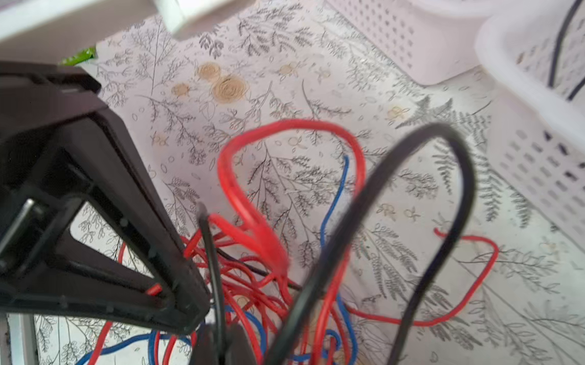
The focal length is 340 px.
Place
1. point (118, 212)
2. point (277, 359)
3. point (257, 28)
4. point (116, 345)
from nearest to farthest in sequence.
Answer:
point (277, 359)
point (118, 212)
point (116, 345)
point (257, 28)

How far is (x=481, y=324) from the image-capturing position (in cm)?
24.8

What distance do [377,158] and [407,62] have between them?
0.304ft

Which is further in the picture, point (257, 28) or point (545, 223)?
point (257, 28)

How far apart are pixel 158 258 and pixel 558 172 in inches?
8.94

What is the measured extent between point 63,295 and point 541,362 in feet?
0.847

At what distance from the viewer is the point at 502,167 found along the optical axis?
279 millimetres

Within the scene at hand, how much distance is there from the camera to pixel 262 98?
0.350 m

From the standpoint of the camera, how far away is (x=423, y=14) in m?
0.266

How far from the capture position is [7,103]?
7.1cm

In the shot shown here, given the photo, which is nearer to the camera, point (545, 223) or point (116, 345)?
point (116, 345)

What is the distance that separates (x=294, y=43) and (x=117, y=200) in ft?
1.109

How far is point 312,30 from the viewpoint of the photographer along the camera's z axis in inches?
15.82

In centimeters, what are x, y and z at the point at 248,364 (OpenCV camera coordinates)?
(-1.1, 3.8, 8.0)

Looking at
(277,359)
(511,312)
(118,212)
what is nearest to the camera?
(277,359)

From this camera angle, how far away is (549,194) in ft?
0.824

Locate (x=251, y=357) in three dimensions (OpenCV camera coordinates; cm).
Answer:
(-1.0, 3.8, 8.3)

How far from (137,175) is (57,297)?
0.150 feet

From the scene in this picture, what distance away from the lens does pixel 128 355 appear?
0.229 metres

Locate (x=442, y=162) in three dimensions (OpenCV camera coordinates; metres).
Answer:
(0.116, -0.017, 0.308)

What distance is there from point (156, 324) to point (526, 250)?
251mm

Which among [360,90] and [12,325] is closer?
[12,325]

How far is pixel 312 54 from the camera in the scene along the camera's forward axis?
38.1cm
